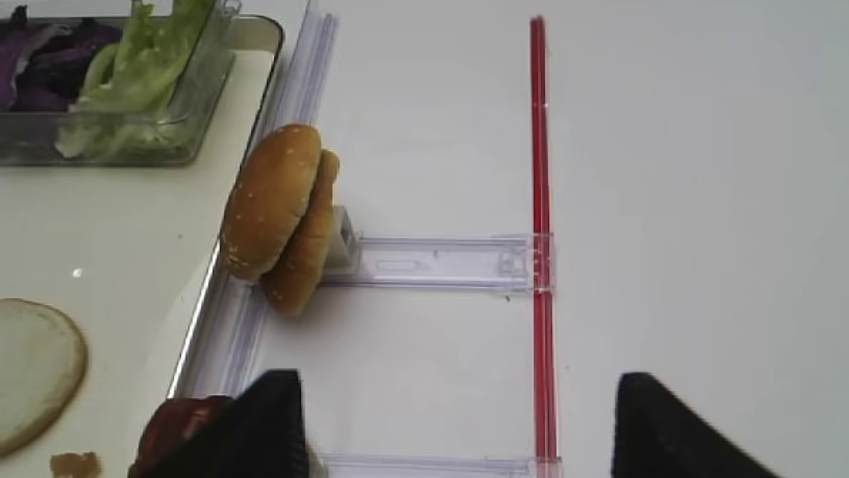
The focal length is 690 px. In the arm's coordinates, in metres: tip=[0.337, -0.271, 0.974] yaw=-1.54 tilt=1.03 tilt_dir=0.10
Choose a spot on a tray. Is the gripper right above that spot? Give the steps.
Tray: at (112, 246)
Where the gripper would land: below the picture
Error right in the picture ≈ -0.228 m
Error up in the picture ≈ 0.199 m
Picture right, in the arm's axes = (cos(yaw), sin(yaw)) = (cos(-1.54), sin(-1.54)) = (0.031, -1.000)
Picture up, in the arm's axes = (-sin(yaw), cos(yaw)) = (1.000, 0.031)
Move = error right × picture right + error up × picture up = -0.228 × (0.031, -1.000) + 0.199 × (1.000, 0.031) = (0.192, 0.234) m
Target = tip + move = (0.337, -0.271) + (0.192, 0.234) = (0.529, -0.037) m
Distance to move = √(0.192² + 0.234²) = 0.303 m
Lined up (within 0.02 m)? 0.303 ≥ 0.02, so no
